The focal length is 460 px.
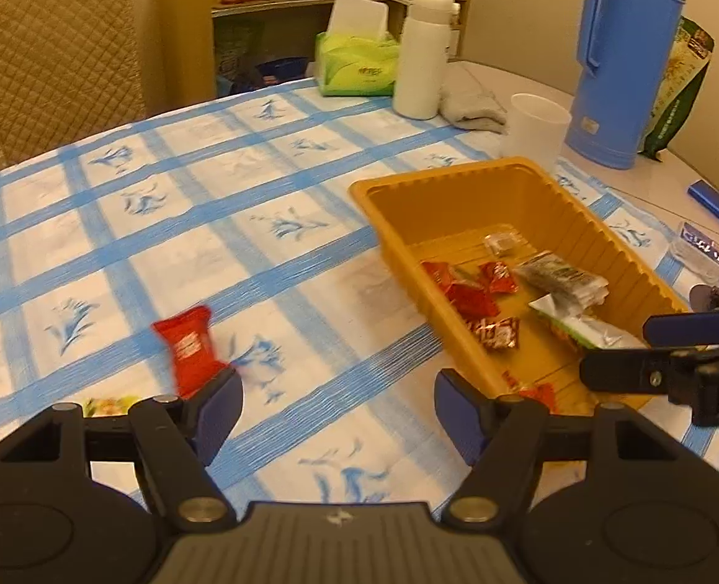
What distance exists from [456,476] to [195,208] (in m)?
0.350

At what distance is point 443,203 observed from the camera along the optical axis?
428 mm

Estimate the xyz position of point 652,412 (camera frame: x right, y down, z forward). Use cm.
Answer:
(24.8, 10.5, 32.5)

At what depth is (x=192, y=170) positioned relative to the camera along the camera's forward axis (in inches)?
19.56

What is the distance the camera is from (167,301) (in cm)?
36.2

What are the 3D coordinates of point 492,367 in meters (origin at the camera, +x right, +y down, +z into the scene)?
(0.080, 0.046, 0.270)

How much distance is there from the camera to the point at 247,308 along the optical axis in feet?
1.202

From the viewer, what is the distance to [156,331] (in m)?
0.318

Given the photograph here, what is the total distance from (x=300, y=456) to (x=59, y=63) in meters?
1.116

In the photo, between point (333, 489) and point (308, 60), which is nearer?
point (333, 489)

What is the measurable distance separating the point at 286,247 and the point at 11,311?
268 millimetres

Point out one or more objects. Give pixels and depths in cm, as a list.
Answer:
- green tissue pack (357, 67): 63.6 cm
- red packet (190, 350): 30.0 cm
- dark packet (565, 275): 37.8 cm
- white cup (537, 126): 50.5 cm
- tablecloth (103, 220): 42.3 cm
- blue thermos (627, 58): 51.1 cm

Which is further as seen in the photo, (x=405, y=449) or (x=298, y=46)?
(x=298, y=46)

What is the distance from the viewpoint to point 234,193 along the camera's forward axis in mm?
470

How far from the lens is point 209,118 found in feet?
1.926

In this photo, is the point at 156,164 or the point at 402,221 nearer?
the point at 402,221

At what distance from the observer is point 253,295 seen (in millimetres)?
375

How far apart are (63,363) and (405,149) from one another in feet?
1.510
